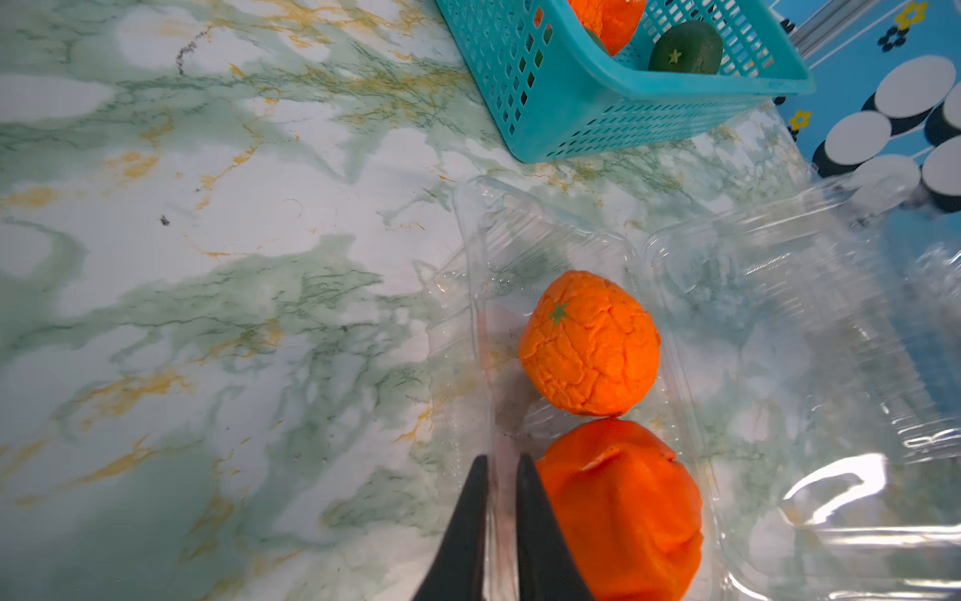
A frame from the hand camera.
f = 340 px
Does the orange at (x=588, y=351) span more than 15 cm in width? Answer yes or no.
No.

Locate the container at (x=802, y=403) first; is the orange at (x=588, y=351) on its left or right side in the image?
Left.

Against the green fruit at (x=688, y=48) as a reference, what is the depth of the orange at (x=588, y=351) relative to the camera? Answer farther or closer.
Closer.

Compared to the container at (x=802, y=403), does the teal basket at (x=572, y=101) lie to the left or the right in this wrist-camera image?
Left.

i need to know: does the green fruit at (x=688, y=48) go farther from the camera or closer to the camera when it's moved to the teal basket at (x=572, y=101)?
Closer.

